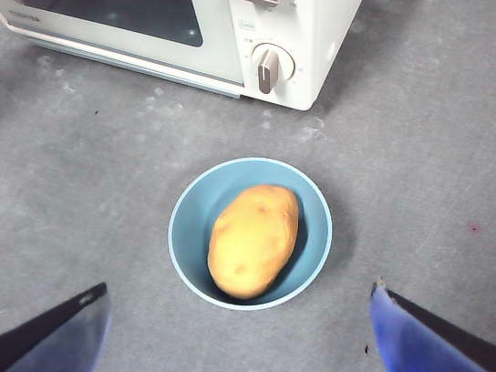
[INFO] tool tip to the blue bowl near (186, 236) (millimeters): 197
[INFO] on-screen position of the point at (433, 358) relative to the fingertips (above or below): below
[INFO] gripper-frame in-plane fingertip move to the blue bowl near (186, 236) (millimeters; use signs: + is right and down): [-43, 62]
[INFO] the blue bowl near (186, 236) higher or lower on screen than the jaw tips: higher
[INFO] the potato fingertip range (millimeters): 162
